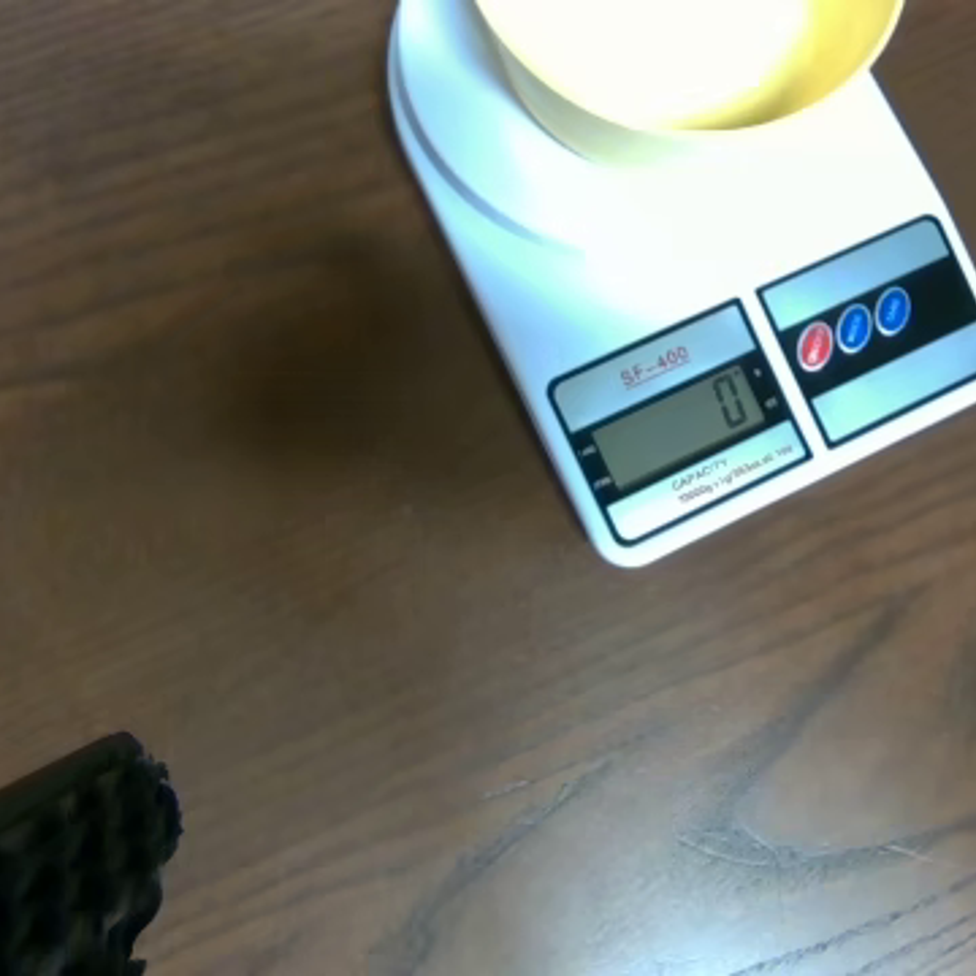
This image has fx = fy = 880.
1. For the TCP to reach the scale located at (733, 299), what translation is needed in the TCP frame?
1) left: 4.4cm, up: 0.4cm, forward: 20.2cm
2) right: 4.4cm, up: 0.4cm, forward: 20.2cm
2) right: 4.4cm, up: 0.4cm, forward: 20.2cm
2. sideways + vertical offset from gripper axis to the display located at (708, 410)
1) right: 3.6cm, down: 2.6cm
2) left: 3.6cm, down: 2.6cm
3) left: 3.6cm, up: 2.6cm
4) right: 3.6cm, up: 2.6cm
1) right: 3.6cm, down: 2.6cm
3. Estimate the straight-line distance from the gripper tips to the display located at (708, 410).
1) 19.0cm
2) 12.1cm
1) 19.0cm
